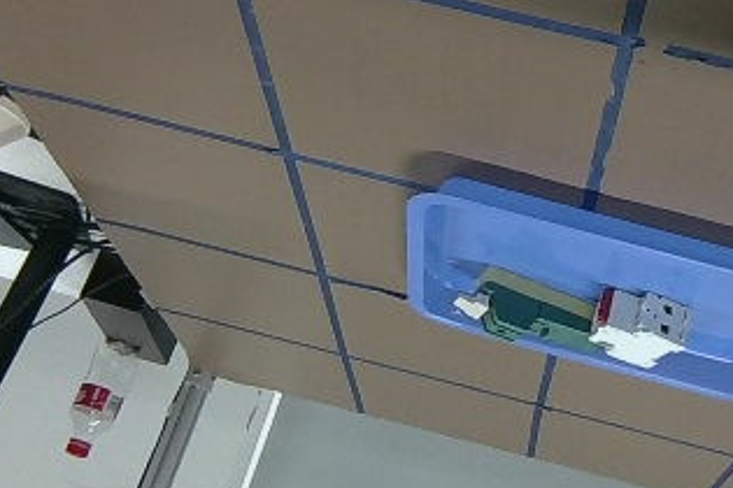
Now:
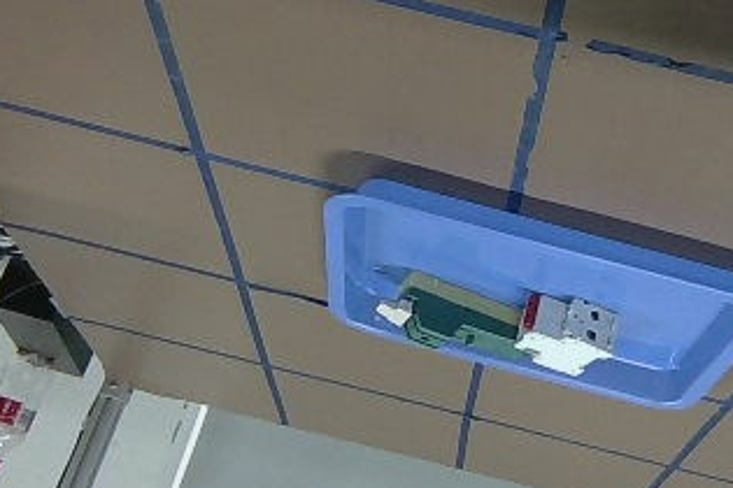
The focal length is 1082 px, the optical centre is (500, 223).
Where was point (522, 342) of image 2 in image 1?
[596, 335]
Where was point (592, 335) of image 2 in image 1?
[665, 329]
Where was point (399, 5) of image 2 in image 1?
[482, 14]
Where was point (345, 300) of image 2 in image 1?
[424, 294]
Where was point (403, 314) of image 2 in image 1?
[480, 308]
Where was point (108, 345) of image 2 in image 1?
[192, 334]
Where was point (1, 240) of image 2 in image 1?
[92, 234]
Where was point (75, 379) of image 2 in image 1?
[160, 367]
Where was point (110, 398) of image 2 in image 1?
[194, 386]
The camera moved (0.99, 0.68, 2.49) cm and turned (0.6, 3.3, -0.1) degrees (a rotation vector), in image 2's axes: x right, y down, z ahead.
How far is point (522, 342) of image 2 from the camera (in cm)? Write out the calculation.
In image 1: (596, 335)
Lens distortion: small
Corrected for the turn = (596, 335) rotated by (-0.6, -3.3, 0.1) degrees = (533, 346)
Parallax in x = 533 - 522 = 11 px
Pixels from centre = 533 - 500 = 33 px
Depth = (focal length * move right - pixels from centre * move ahead) / parallax = (1082 * 0.99 - 33 * 2.49) / 11 = (1071.18 - 82.17) / 11 = 989.01 / 11 = 89.9 cm
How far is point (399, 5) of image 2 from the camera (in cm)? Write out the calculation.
In image 1: (482, 14)
Lens distortion: small
Corrected for the turn = (482, 14) rotated by (-0.6, -3.3, 0.1) degrees = (420, 25)
Parallax in x = 420 - 399 = 21 px
Pixels from centre = 420 - 500 = -80 px
Depth = (focal length * move right - pixels from centre * move ahead) / parallax = (1082 * 0.99 - (-80) * 2.49) / 21 = (1071.18 - (-199.2)) / 21 = 1270.38 / 21 = 60.5 cm
